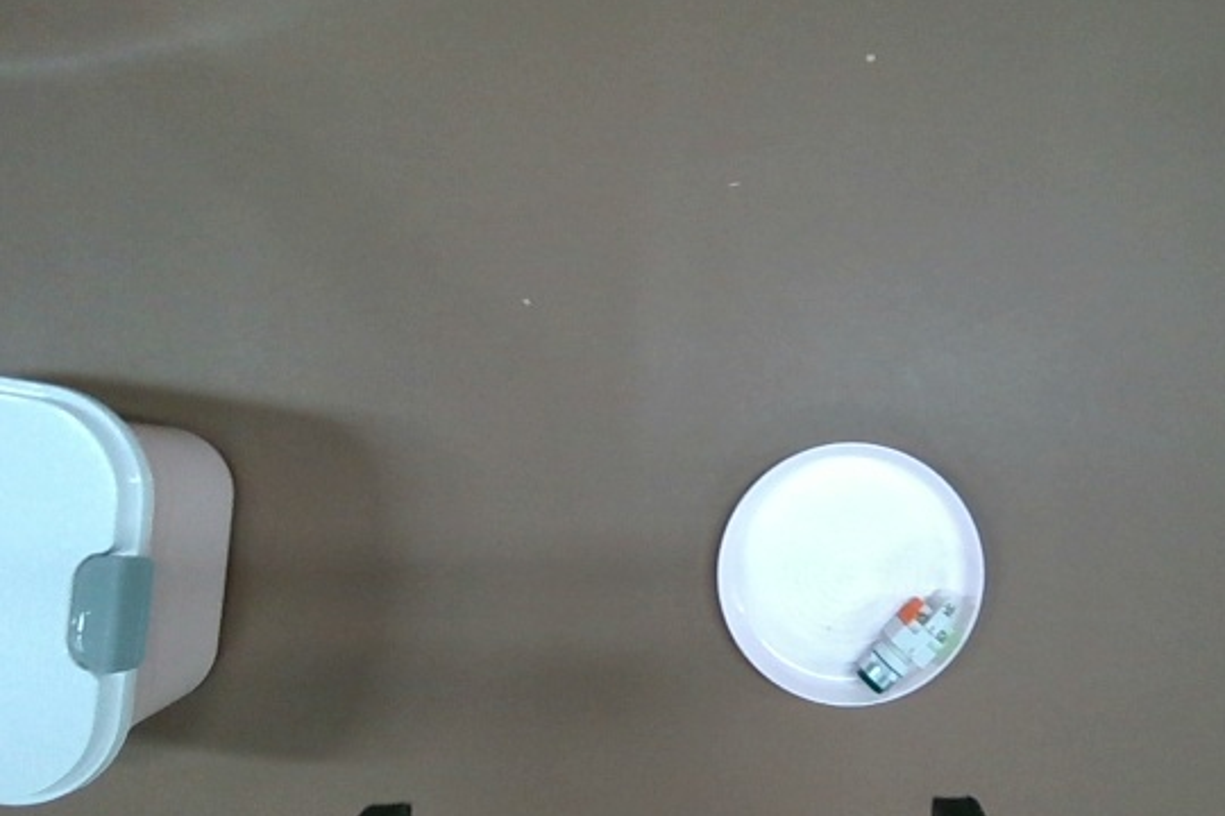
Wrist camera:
**Tell me the distance between the white plate at pixel (x=849, y=529) and the white lid at pixel (x=73, y=465). Answer in inches. Return JSON.**
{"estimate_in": 18.3}

**Can the hand, opened 4 inches, get around the white plate at pixel (x=849, y=529)? Return JSON.**
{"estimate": false}

**Which is closer: the white lid at pixel (x=73, y=465), the white plate at pixel (x=849, y=529)? Return JSON.**
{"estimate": "white lid"}

